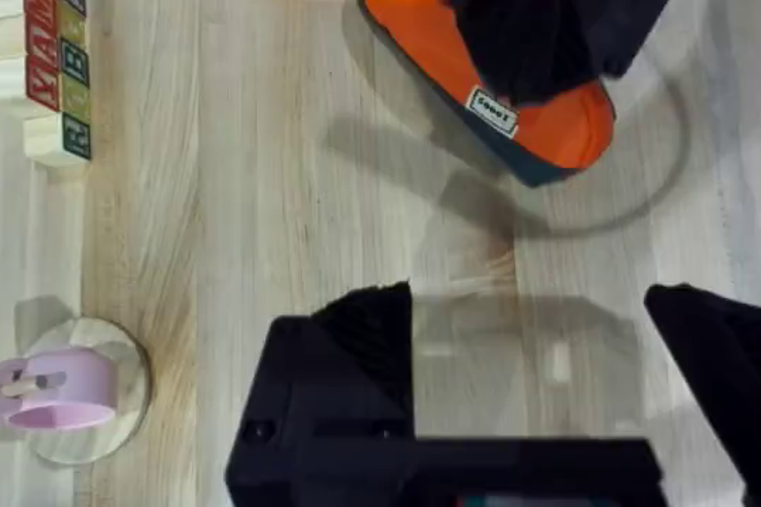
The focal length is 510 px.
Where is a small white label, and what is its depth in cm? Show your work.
Position in the image: (489, 109)
Endpoints: (468, 95), (518, 128)
Size in pixels = √((518 − 468)² + (128 − 95)²) = 60 px
Actual size ≈ 3.8 cm
Depth = focal length × actual size ÷ size in pixels = 510 × 3.8 ÷ 60 = 32.3 cm
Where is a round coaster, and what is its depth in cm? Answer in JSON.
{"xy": [65, 448], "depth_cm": 35.9}
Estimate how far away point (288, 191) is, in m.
0.38
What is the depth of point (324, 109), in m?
0.38
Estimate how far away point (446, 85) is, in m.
0.34
